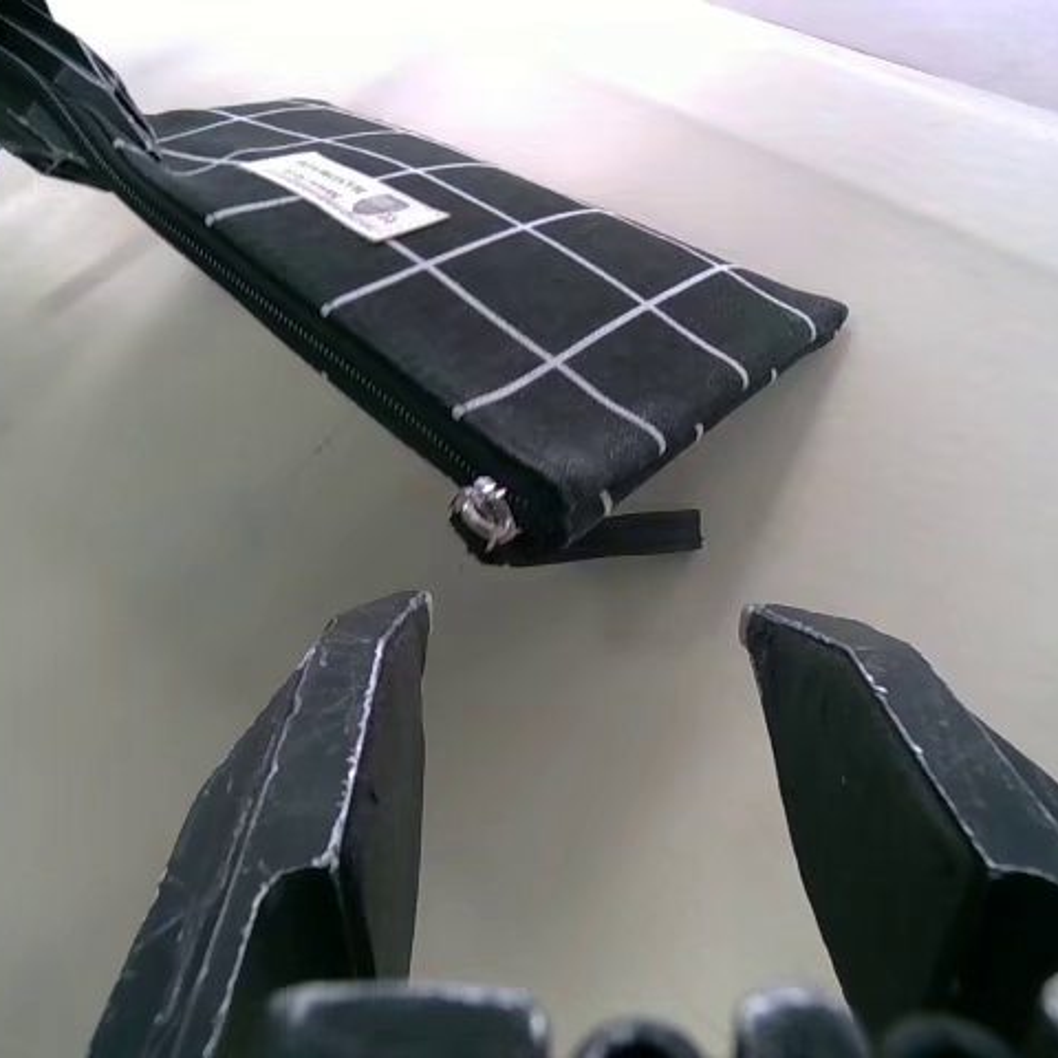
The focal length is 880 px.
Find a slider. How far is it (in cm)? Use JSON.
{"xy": [483, 514], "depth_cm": 14.3}
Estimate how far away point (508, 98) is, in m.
0.300
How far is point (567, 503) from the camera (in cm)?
13.8
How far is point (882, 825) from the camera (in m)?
0.068
